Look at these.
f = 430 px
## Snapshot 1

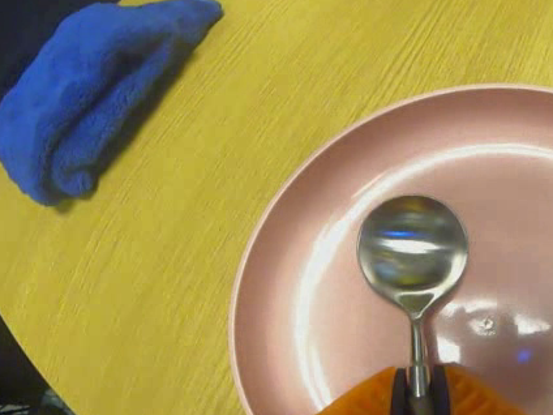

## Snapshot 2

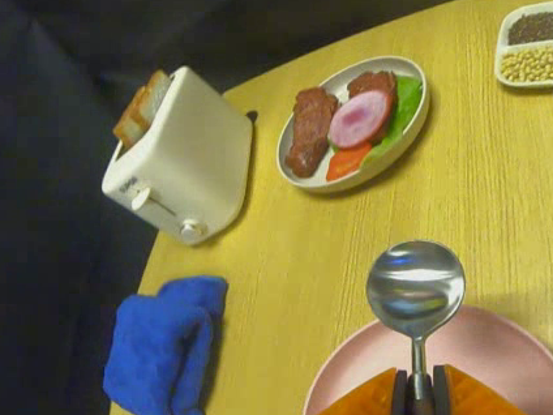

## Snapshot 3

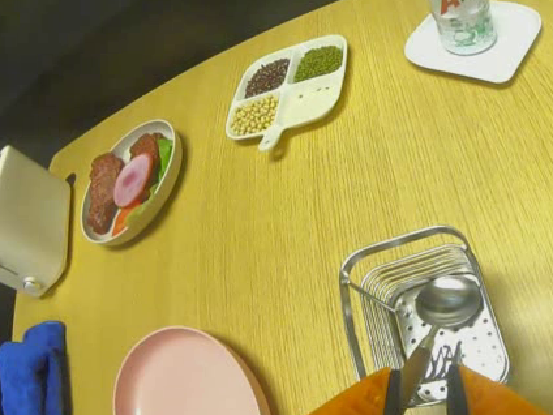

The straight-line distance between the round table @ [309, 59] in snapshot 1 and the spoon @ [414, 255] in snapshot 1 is fifteen centimetres.
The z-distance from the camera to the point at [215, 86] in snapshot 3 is sixty-four centimetres.
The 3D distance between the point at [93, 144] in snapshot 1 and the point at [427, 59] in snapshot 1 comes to twenty centimetres.
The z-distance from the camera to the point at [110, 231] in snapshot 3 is fifty-six centimetres.
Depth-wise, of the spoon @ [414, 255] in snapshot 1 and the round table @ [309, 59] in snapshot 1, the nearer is the spoon.
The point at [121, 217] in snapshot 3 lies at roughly fifty-four centimetres from the camera.
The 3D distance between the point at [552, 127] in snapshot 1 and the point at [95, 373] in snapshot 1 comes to twenty-six centimetres.
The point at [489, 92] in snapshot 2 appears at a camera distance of thirty-eight centimetres.
